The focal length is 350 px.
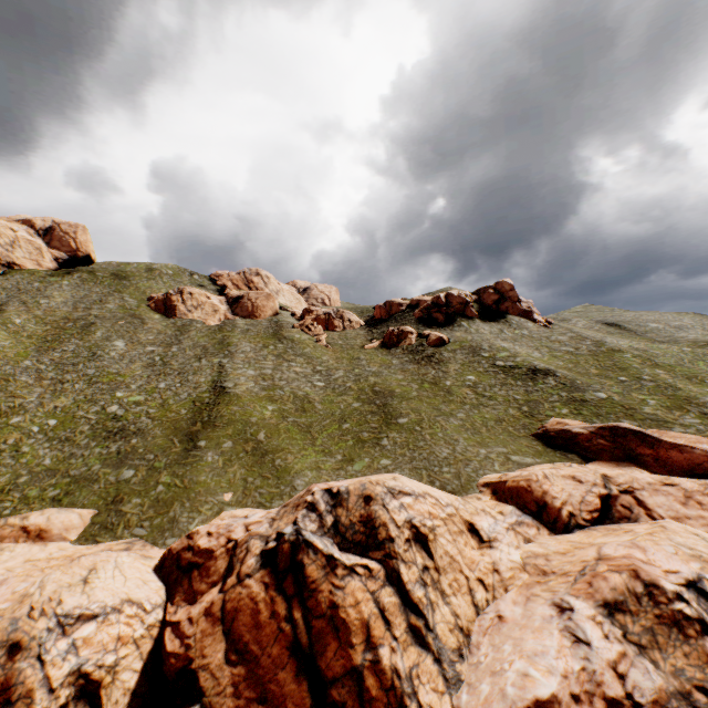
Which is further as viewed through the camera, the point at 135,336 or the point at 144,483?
the point at 135,336

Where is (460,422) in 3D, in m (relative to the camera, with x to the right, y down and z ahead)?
(11.50, 7.33, 38.12)

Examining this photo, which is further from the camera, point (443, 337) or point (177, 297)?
point (177, 297)

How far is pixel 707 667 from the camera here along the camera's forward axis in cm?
1277

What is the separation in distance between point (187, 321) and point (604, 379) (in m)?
67.3

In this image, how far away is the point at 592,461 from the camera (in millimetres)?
31484

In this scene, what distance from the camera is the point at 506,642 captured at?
15898 mm

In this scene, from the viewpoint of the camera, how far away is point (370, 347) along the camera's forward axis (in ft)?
204

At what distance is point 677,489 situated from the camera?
2409 cm

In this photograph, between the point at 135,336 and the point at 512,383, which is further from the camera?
the point at 135,336

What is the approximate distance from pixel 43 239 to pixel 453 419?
93880mm

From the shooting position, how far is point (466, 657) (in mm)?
16297

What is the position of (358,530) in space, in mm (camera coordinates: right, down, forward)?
(270, 9572, 19203)

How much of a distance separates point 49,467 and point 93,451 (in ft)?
11.4

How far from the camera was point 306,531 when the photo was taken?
1877cm

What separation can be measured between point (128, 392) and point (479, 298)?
61.5 m

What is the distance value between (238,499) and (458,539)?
17784 mm

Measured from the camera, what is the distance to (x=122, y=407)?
41812mm

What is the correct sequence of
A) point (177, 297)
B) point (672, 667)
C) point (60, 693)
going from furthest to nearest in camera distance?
point (177, 297)
point (60, 693)
point (672, 667)

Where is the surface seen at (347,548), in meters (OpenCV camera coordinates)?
(-0.32, 10.33, 18.84)

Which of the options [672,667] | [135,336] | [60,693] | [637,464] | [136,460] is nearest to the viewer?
[672,667]

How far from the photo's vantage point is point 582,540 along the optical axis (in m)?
21.2

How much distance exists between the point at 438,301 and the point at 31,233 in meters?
86.8
